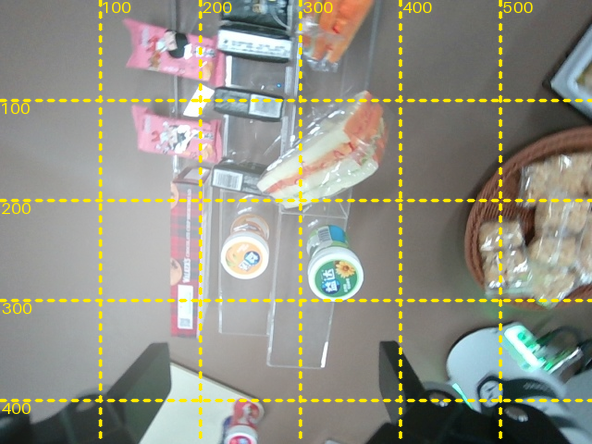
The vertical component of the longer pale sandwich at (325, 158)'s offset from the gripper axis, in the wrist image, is 88 millimetres up.
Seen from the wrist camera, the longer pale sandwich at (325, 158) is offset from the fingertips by 31 millimetres right.
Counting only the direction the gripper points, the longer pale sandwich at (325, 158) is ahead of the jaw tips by 161 millimetres.
